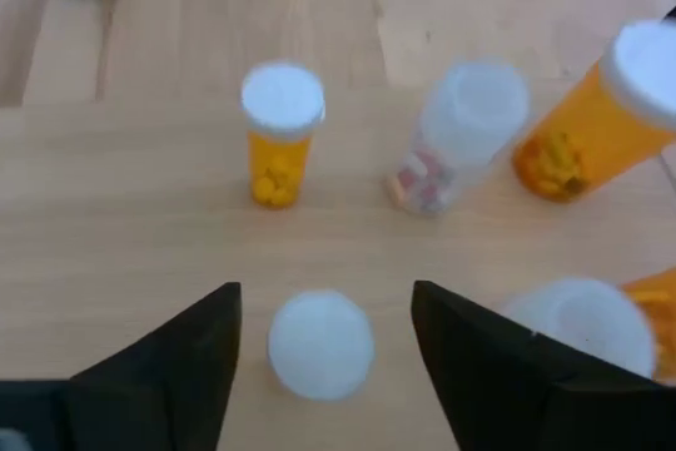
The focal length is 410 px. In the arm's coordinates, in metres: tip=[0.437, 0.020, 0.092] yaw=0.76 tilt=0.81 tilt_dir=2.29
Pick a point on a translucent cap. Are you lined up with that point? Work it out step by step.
Translucent cap: pixel (578, 311)
Going straight down, the gripper lands at: (327, 297)
Gap right in the image ≈ 0.067 m
Gap up in the image ≈ -0.003 m
Image right, in the arm's axes = (cos(yaw), sin(yaw)) = (cos(0.76), sin(0.76)) = (0.725, 0.689)
Image up, in the arm's axes = (-sin(yaw), cos(yaw)) = (-0.689, 0.725)
Move = gap right × image right + gap up × image up = 0.067 × (0.725, 0.689) + (-0.003) × (-0.689, 0.725) = (0.051, 0.044) m
New position = tip + move = (0.437, 0.020) + (0.051, 0.044) = (0.488, 0.064) m
Distance to move = √(0.051² + 0.044²) = 0.067 m
Lined up (within 0.02 m)? 0.067 ≥ 0.02, so no
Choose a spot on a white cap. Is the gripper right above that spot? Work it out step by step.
White cap: pixel (281, 92)
Going straight down, the gripper lands at: (327, 297)
Gap right in the image ≈ -0.014 m
Gap up in the image ≈ 0.064 m
Image right, in the arm's axes = (cos(yaw), sin(yaw)) = (cos(0.76), sin(0.76)) = (0.725, 0.689)
Image up, in the arm's axes = (-sin(yaw), cos(yaw)) = (-0.689, 0.725)
Move = gap right × image right + gap up × image up = -0.014 × (0.725, 0.689) + 0.064 × (-0.689, 0.725) = (-0.054, 0.037) m
New position = tip + move = (0.437, 0.020) + (-0.054, 0.037) = (0.383, 0.057) m
Distance to move = √((-0.054)² + 0.037²) = 0.065 m
Lined up (within 0.02 m)? 0.065 ≥ 0.02, so no
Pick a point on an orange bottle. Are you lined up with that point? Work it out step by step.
Orange bottle: pixel (617, 119)
Going straight down, the gripper lands at: (327, 297)
Gap right in the image ≈ 0.109 m
Gap up in the image ≈ 0.070 m
Image right, in the arm's axes = (cos(yaw), sin(yaw)) = (cos(0.76), sin(0.76)) = (0.725, 0.689)
Image up, in the arm's axes = (-sin(yaw), cos(yaw)) = (-0.689, 0.725)
Move = gap right × image right + gap up × image up = 0.109 × (0.725, 0.689) + 0.070 × (-0.689, 0.725) = (0.031, 0.126) m
New position = tip + move = (0.437, 0.020) + (0.031, 0.126) = (0.468, 0.146) m
Distance to move = √(0.031² + 0.126²) = 0.130 m
Lined up (within 0.02 m)? 0.130 ≥ 0.02, so no
